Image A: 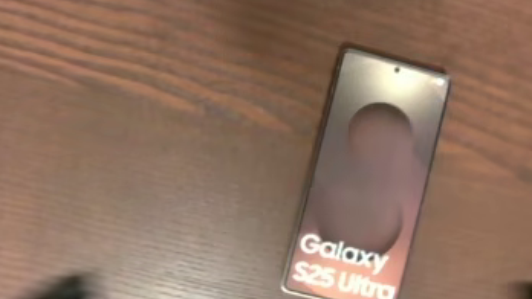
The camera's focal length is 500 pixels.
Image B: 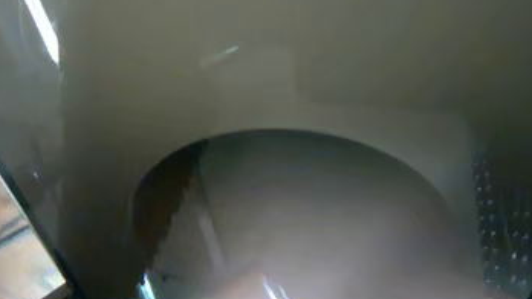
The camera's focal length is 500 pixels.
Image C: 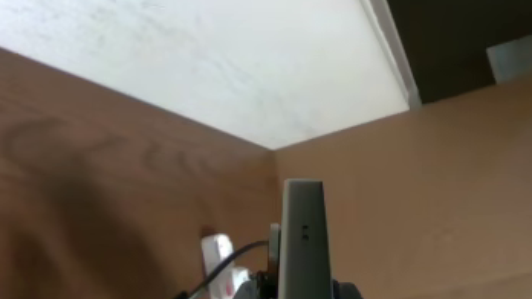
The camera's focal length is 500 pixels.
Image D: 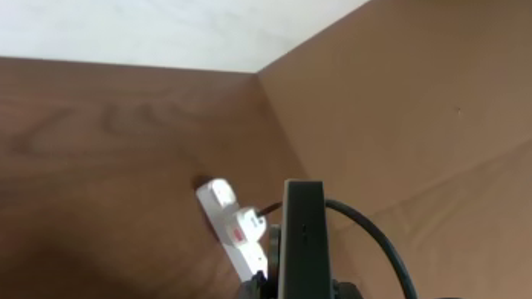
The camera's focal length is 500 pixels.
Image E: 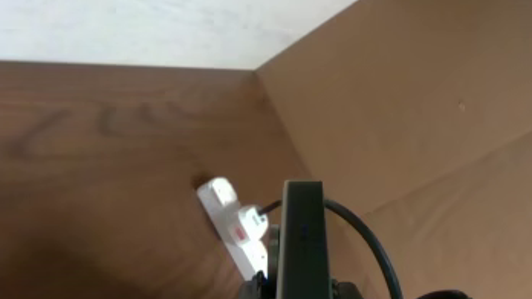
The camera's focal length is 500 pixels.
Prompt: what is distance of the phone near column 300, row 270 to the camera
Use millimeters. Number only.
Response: 87

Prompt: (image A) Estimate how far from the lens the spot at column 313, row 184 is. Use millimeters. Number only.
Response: 325

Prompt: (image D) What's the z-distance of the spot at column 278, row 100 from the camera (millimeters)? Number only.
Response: 1162

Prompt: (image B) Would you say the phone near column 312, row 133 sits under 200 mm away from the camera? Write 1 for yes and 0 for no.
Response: 1

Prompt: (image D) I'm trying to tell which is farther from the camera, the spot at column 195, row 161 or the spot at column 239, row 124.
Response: spot at column 239, row 124

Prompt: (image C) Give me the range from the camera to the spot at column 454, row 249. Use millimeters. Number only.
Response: 1059

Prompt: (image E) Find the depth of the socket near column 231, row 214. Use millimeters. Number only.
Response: 732

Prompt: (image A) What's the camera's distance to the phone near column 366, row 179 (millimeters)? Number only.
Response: 324

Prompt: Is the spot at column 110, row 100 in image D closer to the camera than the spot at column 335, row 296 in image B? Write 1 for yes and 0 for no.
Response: 0

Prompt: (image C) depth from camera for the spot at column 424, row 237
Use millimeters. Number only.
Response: 1089

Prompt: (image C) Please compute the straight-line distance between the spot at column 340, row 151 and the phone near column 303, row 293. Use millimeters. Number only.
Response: 1141

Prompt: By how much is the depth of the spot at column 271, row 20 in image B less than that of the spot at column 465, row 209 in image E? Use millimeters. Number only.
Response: 930

